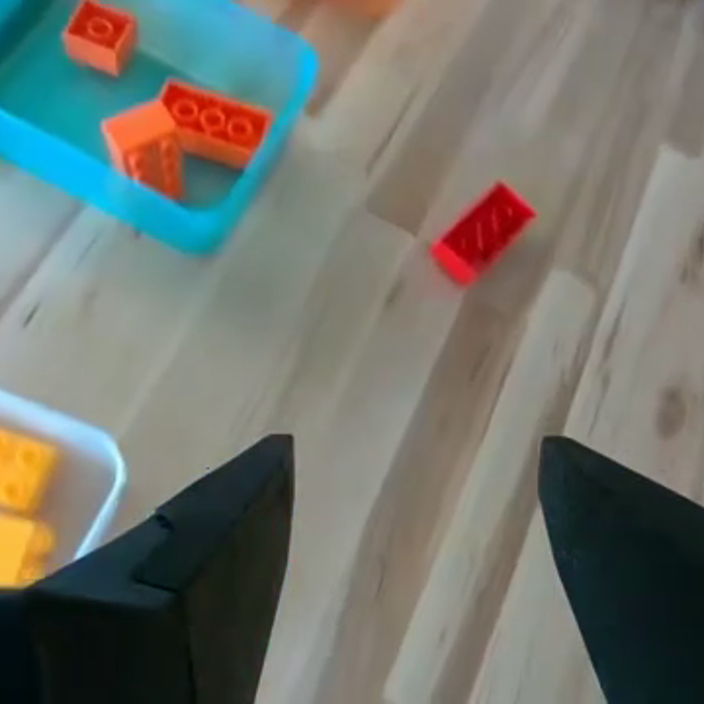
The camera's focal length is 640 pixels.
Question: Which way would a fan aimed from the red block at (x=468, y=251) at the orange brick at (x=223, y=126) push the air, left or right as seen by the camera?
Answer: left

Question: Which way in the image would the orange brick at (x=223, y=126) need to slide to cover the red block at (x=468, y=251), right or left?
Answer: right

